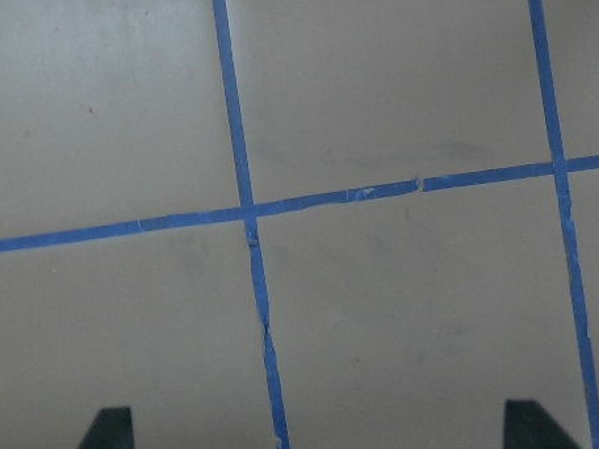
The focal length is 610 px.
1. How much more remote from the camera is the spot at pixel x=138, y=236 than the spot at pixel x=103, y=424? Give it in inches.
About 13.0 inches further away.
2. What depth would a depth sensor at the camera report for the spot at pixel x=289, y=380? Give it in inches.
The spot at pixel x=289, y=380 sits about 18.7 inches away.
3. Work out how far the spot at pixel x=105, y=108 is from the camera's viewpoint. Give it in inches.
18.2 inches from the camera.
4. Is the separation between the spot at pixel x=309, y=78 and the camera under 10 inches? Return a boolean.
False
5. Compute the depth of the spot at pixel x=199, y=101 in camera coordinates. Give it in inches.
I'd estimate 18.2 inches.
